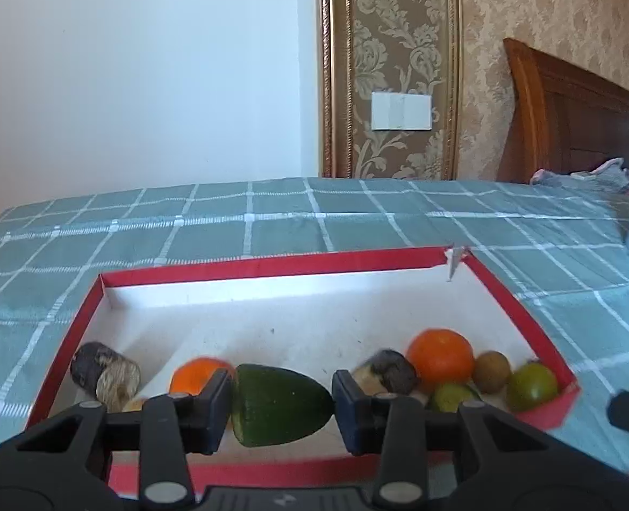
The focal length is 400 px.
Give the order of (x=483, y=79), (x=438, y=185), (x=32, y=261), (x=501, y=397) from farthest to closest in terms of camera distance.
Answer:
(x=483, y=79) → (x=438, y=185) → (x=32, y=261) → (x=501, y=397)

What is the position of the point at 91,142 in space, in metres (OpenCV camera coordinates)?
(-0.454, -0.242, 0.714)

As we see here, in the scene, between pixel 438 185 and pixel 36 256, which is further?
pixel 438 185

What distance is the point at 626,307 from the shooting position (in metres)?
0.32

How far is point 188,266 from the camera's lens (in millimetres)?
308

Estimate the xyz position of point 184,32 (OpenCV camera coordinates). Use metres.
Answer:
(-0.256, -0.465, 0.703)

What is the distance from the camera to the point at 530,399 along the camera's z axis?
195 mm

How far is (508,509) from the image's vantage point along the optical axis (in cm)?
5.0

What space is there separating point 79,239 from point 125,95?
0.42m

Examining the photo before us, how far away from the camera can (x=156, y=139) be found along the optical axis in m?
0.77

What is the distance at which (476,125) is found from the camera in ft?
3.44

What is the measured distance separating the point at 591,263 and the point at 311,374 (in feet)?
1.26

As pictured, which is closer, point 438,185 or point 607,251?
point 607,251

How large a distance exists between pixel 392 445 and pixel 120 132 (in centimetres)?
83.1

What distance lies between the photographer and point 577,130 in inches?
43.22

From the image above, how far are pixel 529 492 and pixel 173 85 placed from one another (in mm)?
857

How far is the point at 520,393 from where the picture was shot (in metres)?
0.20

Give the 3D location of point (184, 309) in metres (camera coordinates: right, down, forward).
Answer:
(-0.103, 0.042, 0.304)

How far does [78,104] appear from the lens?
67.0cm

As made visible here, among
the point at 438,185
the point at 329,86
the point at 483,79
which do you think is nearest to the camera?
the point at 438,185

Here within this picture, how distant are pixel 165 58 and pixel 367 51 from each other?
425 millimetres

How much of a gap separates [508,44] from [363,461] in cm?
121.4

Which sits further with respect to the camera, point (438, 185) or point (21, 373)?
point (438, 185)
